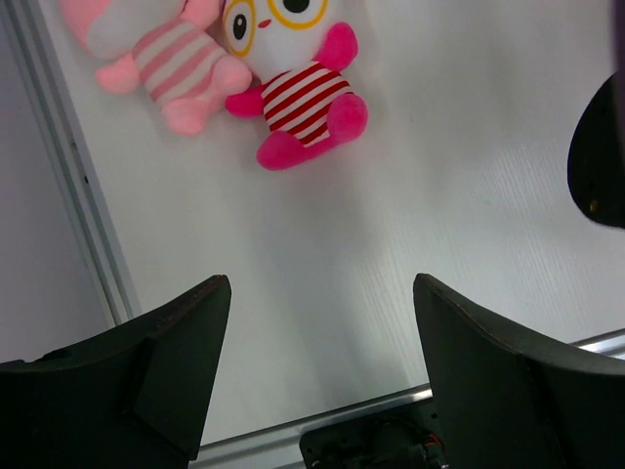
Claim one: the pink animal @ (171, 63) sits left of the magenta toy @ (298, 93). Claim two: the pink animal @ (171, 63) sits right of the magenta toy @ (298, 93). Which claim is true, the first claim or the second claim? -> the first claim
If the gripper's lateral error is its position minus the pink animal @ (171, 63)'s, with leftward positive in the camera view, is that error positive or negative? -> negative
